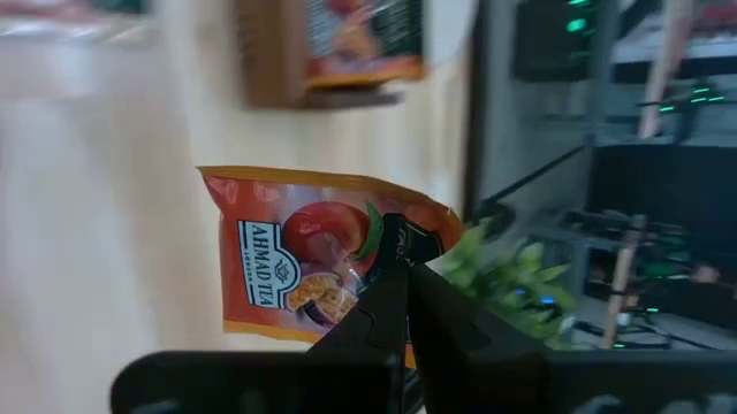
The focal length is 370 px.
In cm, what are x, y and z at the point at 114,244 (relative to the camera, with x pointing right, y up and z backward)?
(-12.8, -1.7, -18.5)

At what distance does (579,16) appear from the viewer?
2.389 m

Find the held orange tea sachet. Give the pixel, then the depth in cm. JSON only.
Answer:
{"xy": [317, 259], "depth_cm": 10.8}

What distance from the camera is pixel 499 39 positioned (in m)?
2.371

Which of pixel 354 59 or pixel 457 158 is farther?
pixel 457 158

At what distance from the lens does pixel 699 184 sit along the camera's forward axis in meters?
2.737

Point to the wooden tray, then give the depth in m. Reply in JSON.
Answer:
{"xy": [272, 55], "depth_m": 0.187}

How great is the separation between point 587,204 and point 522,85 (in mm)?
1371

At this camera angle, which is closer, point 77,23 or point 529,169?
point 77,23

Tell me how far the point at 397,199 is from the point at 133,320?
17.9 cm

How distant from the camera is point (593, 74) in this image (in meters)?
2.477

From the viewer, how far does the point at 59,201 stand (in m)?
0.165

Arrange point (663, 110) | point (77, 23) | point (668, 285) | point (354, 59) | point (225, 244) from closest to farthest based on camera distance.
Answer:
1. point (225, 244)
2. point (77, 23)
3. point (354, 59)
4. point (663, 110)
5. point (668, 285)

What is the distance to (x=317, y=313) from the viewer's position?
0.115 metres

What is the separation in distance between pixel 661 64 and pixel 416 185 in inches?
119.54

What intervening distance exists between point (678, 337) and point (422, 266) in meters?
3.797

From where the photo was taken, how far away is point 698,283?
9.187 feet

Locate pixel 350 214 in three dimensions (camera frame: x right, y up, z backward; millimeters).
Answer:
(-5, -1, -102)

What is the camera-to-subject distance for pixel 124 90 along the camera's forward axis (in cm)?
17.6
